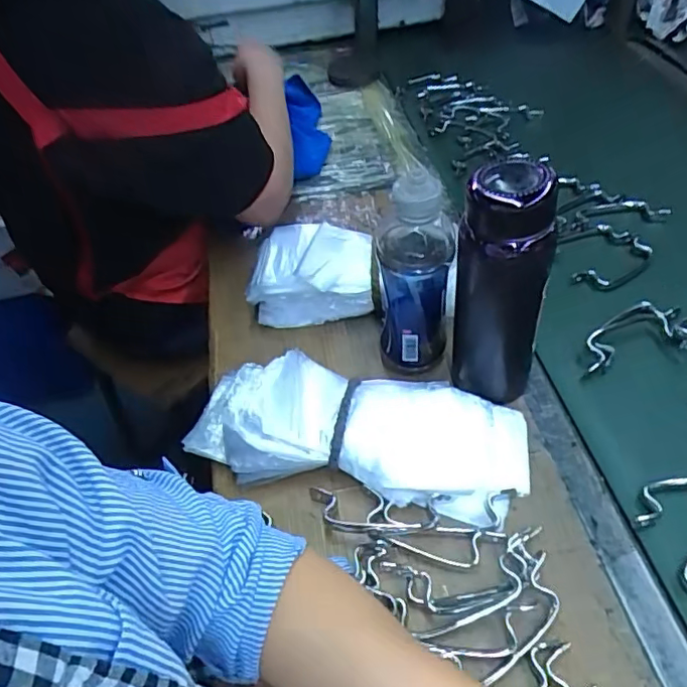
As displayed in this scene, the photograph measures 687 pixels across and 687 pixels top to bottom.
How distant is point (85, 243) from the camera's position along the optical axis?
2.167 feet

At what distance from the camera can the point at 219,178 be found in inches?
27.45

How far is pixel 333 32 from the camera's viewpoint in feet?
4.371

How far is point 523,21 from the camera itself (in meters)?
1.303

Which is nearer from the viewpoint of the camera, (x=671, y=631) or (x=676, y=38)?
(x=671, y=631)

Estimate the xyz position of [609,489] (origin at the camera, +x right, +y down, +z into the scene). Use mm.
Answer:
(237, 129, 511)

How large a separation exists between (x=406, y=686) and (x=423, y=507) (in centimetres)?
19.2

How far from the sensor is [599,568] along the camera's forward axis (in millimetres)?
466

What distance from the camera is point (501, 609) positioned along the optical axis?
0.435m

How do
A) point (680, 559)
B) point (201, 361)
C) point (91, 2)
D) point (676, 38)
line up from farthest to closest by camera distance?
point (676, 38) → point (201, 361) → point (91, 2) → point (680, 559)

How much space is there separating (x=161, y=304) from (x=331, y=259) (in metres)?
0.295

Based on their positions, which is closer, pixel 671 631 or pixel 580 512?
pixel 671 631

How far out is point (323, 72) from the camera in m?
1.160

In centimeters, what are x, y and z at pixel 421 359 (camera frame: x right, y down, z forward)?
(8.0, 1.6, 58.6)

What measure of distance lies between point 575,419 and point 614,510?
99mm

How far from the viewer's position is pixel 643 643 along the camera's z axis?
0.428 metres

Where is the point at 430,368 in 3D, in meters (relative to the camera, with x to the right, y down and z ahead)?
(0.092, 0.026, 0.607)

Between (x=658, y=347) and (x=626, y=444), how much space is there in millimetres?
135

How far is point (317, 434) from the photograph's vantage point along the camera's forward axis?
0.543 m

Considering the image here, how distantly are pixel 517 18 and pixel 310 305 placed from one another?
102.6 centimetres

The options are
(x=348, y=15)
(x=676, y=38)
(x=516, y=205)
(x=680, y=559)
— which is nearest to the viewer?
(x=516, y=205)

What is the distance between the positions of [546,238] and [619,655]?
31.4 cm

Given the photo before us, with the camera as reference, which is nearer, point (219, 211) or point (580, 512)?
point (580, 512)
